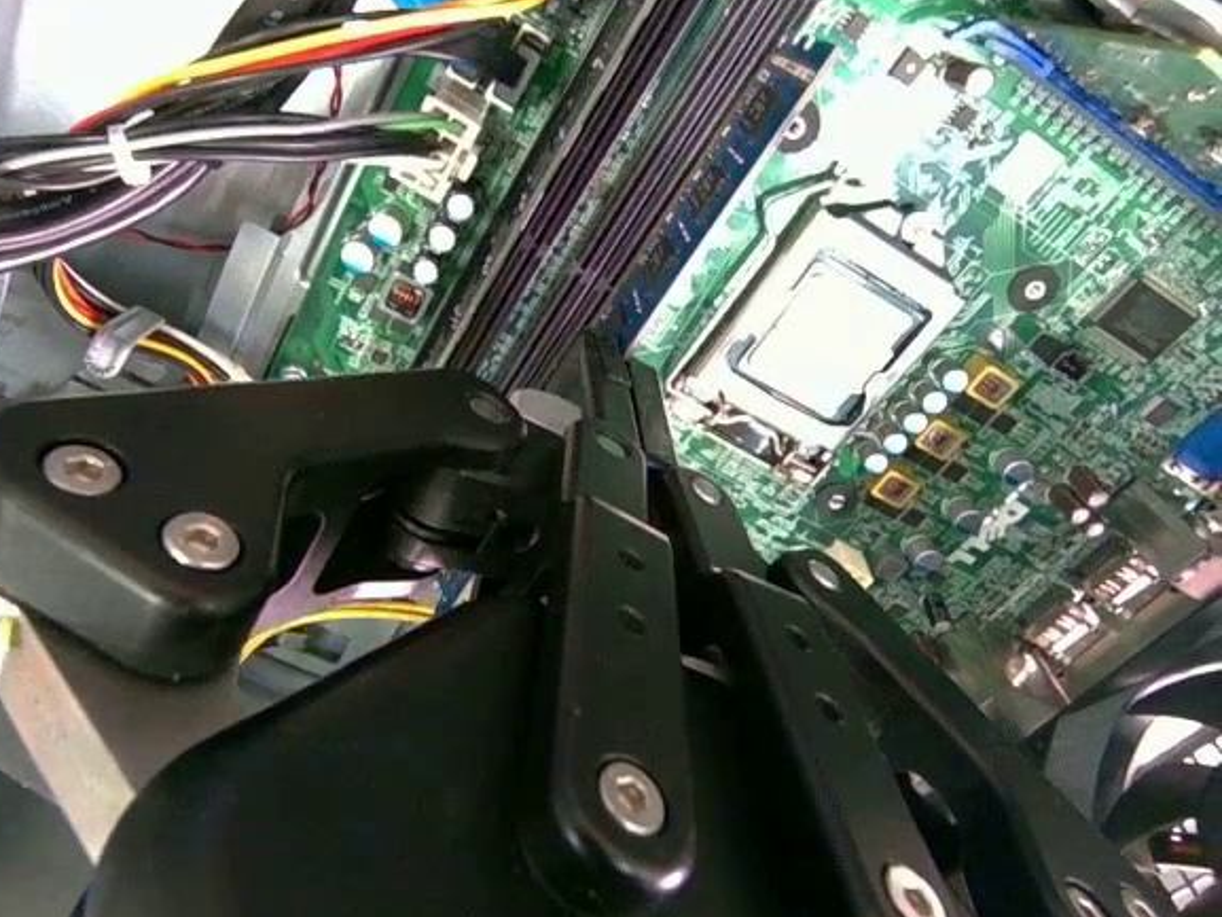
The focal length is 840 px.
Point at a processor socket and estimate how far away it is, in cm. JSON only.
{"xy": [837, 312], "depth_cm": 20.6}
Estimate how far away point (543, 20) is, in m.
0.18
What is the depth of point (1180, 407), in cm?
22.2
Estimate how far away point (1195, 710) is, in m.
0.19
